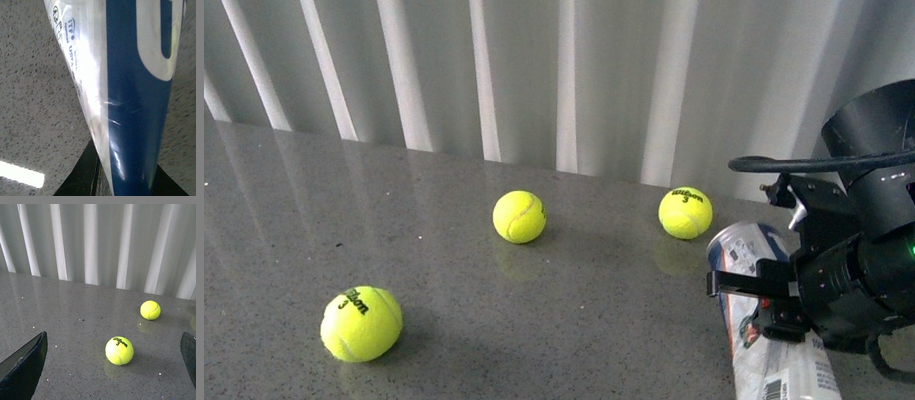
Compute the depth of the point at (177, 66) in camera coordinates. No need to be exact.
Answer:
about 153 mm
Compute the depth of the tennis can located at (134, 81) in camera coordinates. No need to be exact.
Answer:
about 57 mm
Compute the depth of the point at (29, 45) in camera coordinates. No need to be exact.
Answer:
about 175 mm
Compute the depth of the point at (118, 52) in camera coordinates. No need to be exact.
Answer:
about 57 mm
